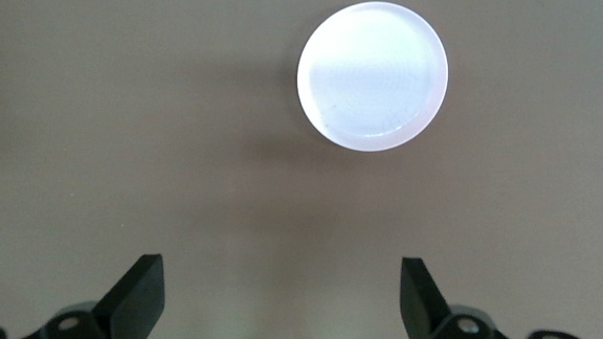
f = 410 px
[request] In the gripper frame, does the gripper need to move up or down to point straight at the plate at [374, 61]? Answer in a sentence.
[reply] For pointing at the plate at [374, 61], the required vertical shift in the gripper's frame is up.
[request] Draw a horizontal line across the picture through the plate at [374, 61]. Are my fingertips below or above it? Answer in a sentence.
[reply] In the picture, the fingertips are below the plate at [374, 61].
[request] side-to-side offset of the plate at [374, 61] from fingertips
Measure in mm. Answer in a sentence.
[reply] The sideways correction needed to align the end effector with the plate at [374, 61] is 91 millimetres right.
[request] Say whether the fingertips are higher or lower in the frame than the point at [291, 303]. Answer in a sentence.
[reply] In the frame, the fingertips appear higher than the point at [291, 303].
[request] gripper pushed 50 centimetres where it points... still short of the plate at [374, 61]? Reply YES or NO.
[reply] NO
